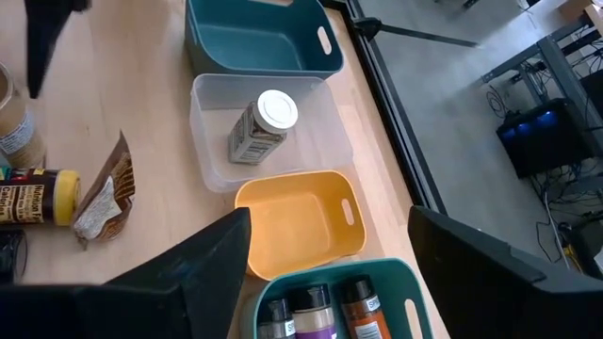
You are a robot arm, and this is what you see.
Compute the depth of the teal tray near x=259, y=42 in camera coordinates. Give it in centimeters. around 47.6 centimeters
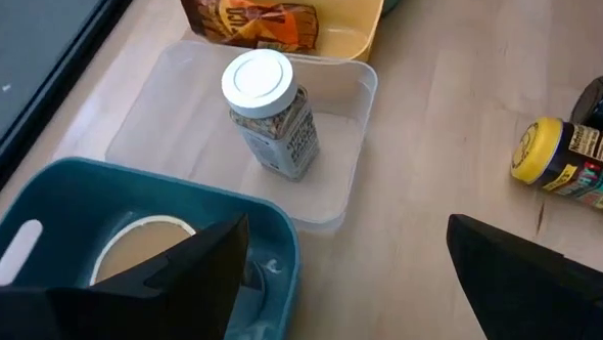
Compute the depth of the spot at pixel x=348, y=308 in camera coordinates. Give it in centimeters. around 24.5 centimeters
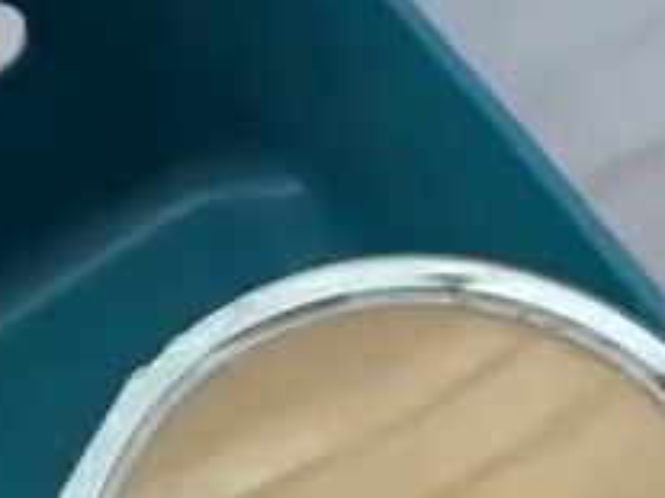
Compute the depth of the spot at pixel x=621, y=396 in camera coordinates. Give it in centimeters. around 8.4 centimeters
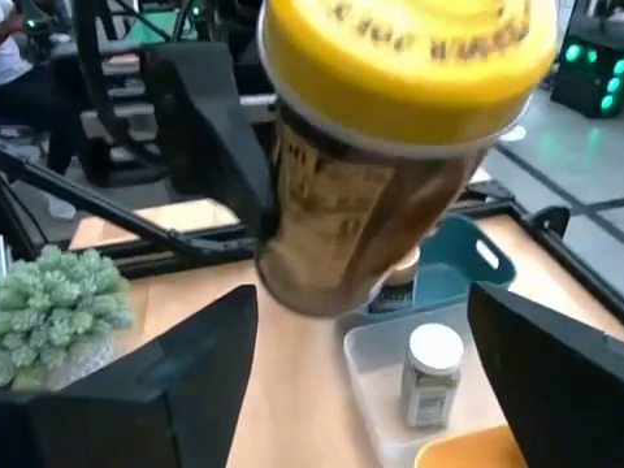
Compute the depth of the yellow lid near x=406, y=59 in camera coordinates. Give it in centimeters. around 5.8 centimeters
